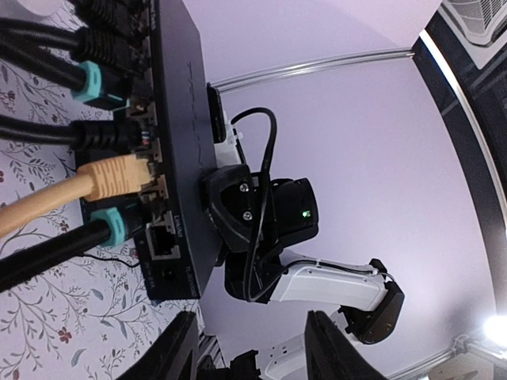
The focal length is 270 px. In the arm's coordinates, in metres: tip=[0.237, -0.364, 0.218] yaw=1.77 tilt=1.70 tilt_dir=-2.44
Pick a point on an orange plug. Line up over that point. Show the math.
Orange plug: pixel (120, 175)
Spot straight below the gripper: left of the image
Error right in the image ≈ -0.063 m (measured in the arm's xy plane; from this camera angle, the point appears right of the landing spot)
Error up in the image ≈ -0.020 m
Image right, in the arm's axes = (cos(yaw), sin(yaw)) = (cos(1.77), sin(1.77)) = (-0.198, 0.980)
Image up, in the arm's axes = (-sin(yaw), cos(yaw)) = (-0.980, -0.198)
Move = error right × image right + error up × image up = -0.063 × (-0.198, 0.980) + (-0.020) × (-0.980, -0.198) = (0.032, -0.058) m
New position = tip + move = (0.237, -0.364) + (0.032, -0.058) = (0.269, -0.422) m
Length of the move = √(0.032² + (-0.058)²) = 0.066 m
Lined up already (within 0.02 m)? 0.066 ≥ 0.02, so no
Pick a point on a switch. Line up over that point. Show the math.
Switch: pixel (186, 119)
Spot straight below the gripper: left of the image
Error right in the image ≈ -0.092 m (measured in the arm's xy plane; from this camera angle, the point appears right of the landing spot)
Error up in the image ≈ 0.028 m
Image right, in the arm's axes = (cos(yaw), sin(yaw)) = (cos(1.77), sin(1.77)) = (-0.198, 0.980)
Image up, in the arm's axes = (-sin(yaw), cos(yaw)) = (-0.980, -0.198)
Move = error right × image right + error up × image up = -0.092 × (-0.198, 0.980) + 0.028 × (-0.980, -0.198) = (-0.009, -0.096) m
New position = tip + move = (0.237, -0.364) + (-0.009, -0.096) = (0.228, -0.460) m
Length of the move = √((-0.009)² + (-0.096)²) = 0.096 m
Lined up already (within 0.02 m)? 0.096 ≥ 0.02, so no
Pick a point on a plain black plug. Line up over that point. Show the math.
Plain black plug: pixel (120, 133)
Spot straight below the gripper: left of the image
Error right in the image ≈ -0.076 m (measured in the arm's xy plane; from this camera angle, the point appears right of the landing spot)
Error up in the image ≈ -0.019 m
Image right, in the arm's axes = (cos(yaw), sin(yaw)) = (cos(1.77), sin(1.77)) = (-0.198, 0.980)
Image up, in the arm's axes = (-sin(yaw), cos(yaw)) = (-0.980, -0.198)
Move = error right × image right + error up × image up = -0.076 × (-0.198, 0.980) + (-0.019) × (-0.980, -0.198) = (0.034, -0.071) m
New position = tip + move = (0.237, -0.364) + (0.034, -0.071) = (0.271, -0.435) m
Length of the move = √(0.034² + (-0.071)²) = 0.079 m
Lined up already (within 0.02 m)? 0.079 ≥ 0.02, so no
